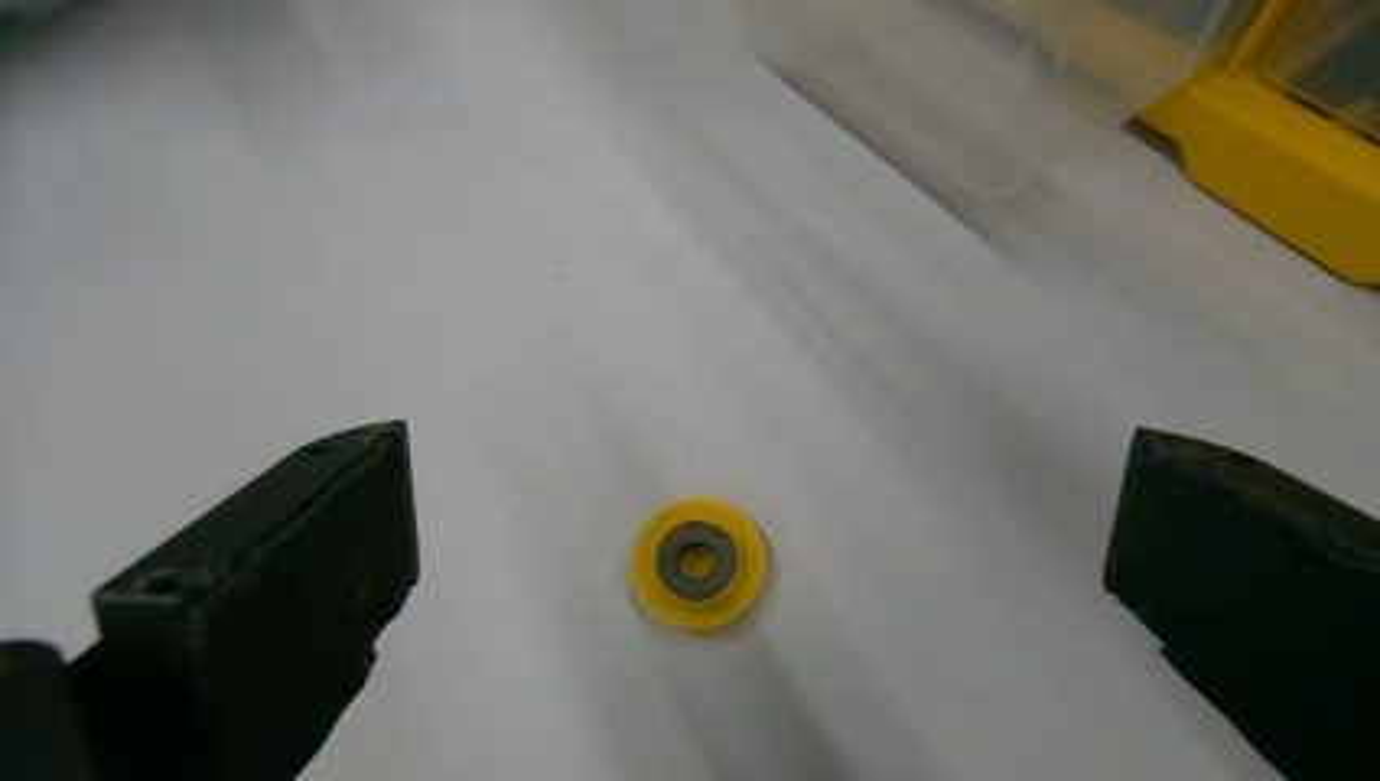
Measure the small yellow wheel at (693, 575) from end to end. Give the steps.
Real span: about 3.0 cm
Opposite edges: (670, 623), (729, 504)
Apparent span = sqrt((729 - 670)^2 + (623 - 504)^2) = 133 px
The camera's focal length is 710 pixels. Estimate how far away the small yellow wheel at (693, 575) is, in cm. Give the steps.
Depth = focal length * real span / apparent span = 710 * 3.0 / 133 = 16.0 cm
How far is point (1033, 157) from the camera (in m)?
0.185
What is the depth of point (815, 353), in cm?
18.8
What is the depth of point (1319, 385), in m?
0.170
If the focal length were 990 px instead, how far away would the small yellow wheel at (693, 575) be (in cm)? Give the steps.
Depth = focal length * real span / apparent span = 990 * 3.0 / 133 = 22.3 cm
